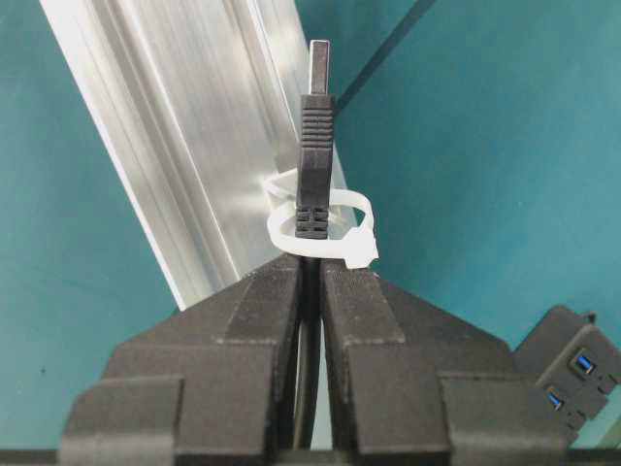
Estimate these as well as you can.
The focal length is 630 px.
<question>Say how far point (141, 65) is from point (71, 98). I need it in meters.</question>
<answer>0.044 m</answer>
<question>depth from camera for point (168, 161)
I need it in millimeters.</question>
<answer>155 mm</answer>
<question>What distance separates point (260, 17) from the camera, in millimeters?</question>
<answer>153 mm</answer>
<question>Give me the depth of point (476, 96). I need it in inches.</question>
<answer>8.9 in</answer>
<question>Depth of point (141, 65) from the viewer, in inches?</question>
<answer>5.7 in</answer>
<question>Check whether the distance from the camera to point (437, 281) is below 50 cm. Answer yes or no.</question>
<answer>Yes</answer>
